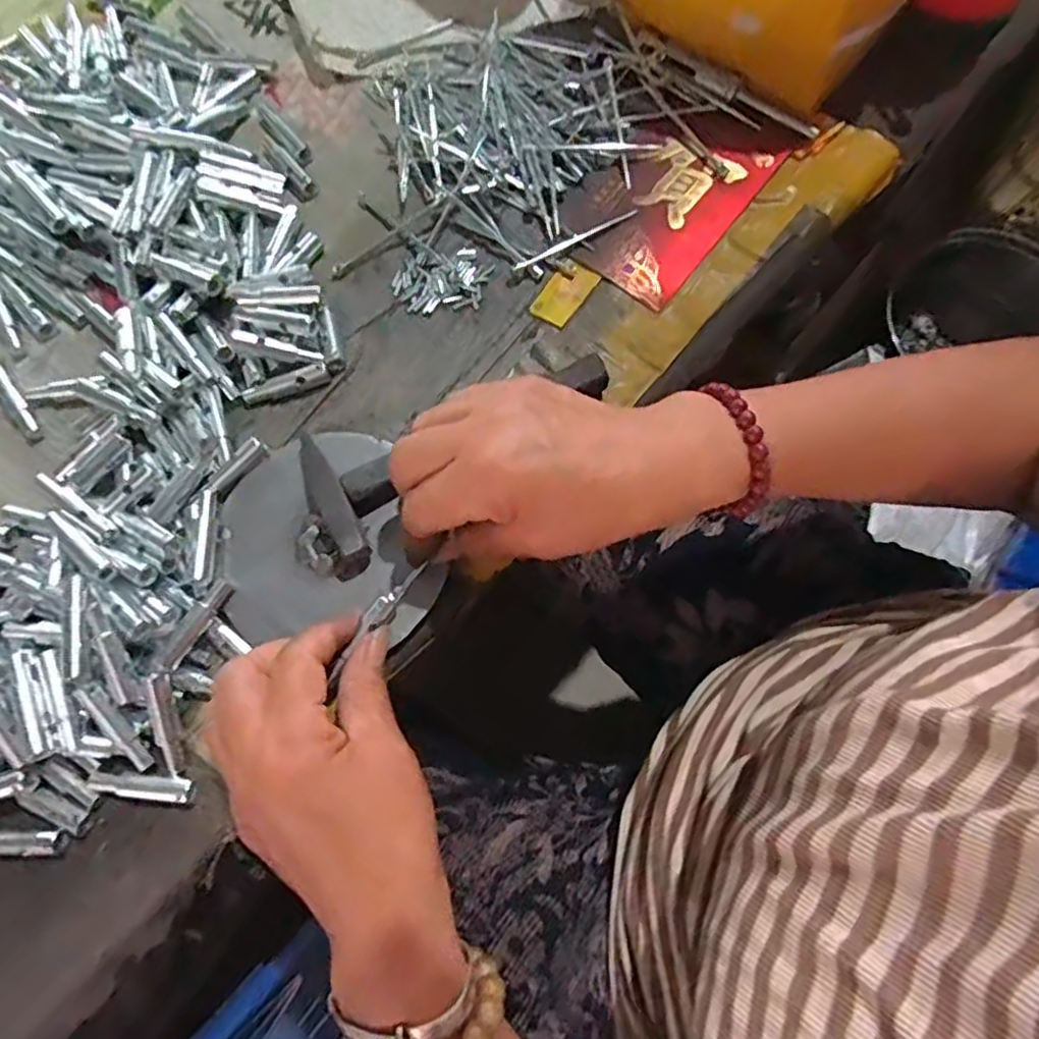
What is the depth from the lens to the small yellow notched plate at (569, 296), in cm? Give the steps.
Edges: (584, 268), (543, 322)
True size across the line of sight ≈ 4.1 cm
Size in pixels = √((584 - 543)² + (322 - 268)²) = 68 px
Focal length ≈ 660 px
Depth = focal length · true size / size in pixels = 660 · 4.1 / 68 = 39.8 cm
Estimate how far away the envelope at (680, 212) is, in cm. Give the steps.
Edges: (768, 126), (629, 296)
True size across the line of sight ≈ 13.9 cm
Size in pixels = √((768 - 629)² + (296 - 126)²) = 220 px
Depth = focal length · true size / size in pixels = 660 · 13.9 / 220 = 41.7 cm
